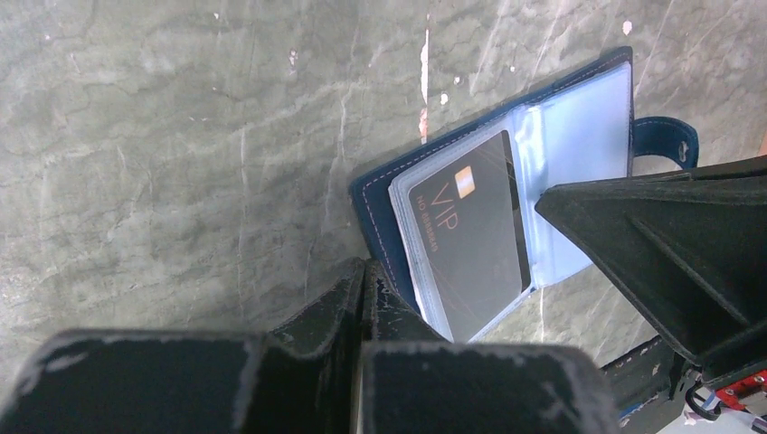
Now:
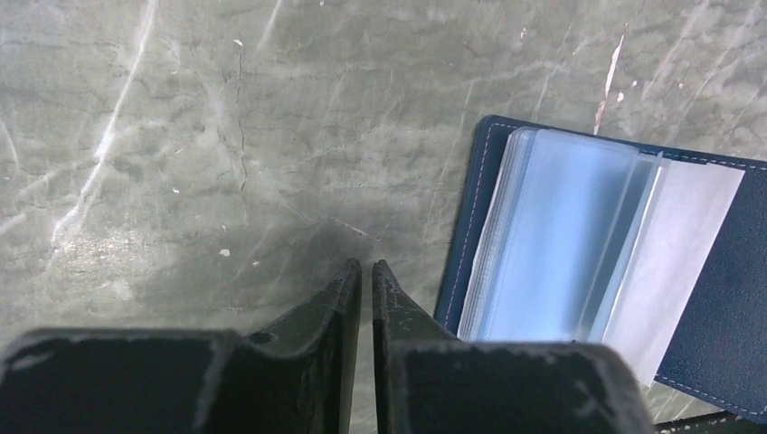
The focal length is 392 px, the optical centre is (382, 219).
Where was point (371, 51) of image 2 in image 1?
[77, 133]
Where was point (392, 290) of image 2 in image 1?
on the gripper
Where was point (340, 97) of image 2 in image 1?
[54, 198]
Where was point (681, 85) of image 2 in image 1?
[513, 68]
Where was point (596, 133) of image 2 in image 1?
[425, 145]
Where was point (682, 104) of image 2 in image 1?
[519, 88]
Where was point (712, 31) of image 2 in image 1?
[533, 2]
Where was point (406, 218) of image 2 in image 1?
[211, 302]
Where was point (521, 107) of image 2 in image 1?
[319, 142]
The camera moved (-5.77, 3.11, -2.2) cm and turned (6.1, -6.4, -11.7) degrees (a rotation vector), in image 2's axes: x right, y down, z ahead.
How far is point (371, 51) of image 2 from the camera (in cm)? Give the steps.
Same point in image 1: (77, 133)
Lens distortion: small
Without the rotation = (77, 133) rotated by (-6.1, 6.4, 11.7) degrees = (165, 130)
Shift in x = 165 - 371 = -206 px
Pixels from centre = 165 - 382 = -217 px
Depth = (focal length × move right - pixels from centre × move ahead) / shift = (392 × (-5.77) - (-217) × (-2.2)) / (-206) = (-2261.84 - 477.4) / (-206) = -2739.24 / (-206) = 13.3 cm
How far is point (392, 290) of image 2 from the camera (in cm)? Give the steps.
Same point in image 1: it moves with the camera, so can't triangulate
Depth ≈ 10.7 cm
